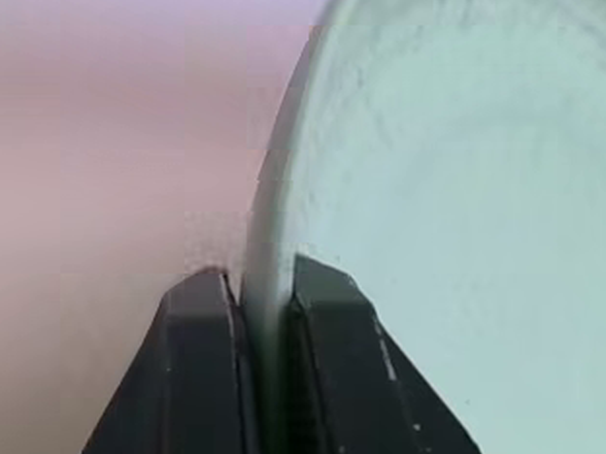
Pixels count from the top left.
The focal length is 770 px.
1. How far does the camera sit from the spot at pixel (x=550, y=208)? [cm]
Maybe 16.5 centimeters.
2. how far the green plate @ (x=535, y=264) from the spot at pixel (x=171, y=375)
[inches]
It comes to 4.1 inches.
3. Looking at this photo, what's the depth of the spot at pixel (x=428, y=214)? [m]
Looks like 0.140 meters.
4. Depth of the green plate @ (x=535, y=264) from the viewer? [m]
0.158 meters.
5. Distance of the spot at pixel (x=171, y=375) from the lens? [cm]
Somewhere near 6.9 centimeters.
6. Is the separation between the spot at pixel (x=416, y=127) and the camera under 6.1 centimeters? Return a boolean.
False
